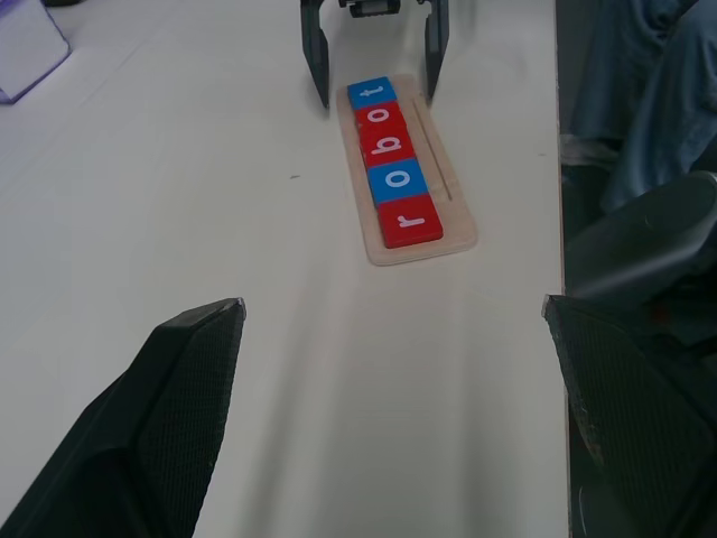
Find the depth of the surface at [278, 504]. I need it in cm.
17.5
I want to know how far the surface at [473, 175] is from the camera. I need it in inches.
10.4
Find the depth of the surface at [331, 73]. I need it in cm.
34.3
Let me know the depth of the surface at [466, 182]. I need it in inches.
10.3
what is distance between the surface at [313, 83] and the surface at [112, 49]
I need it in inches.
9.4
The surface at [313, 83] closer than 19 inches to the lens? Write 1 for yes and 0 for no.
1
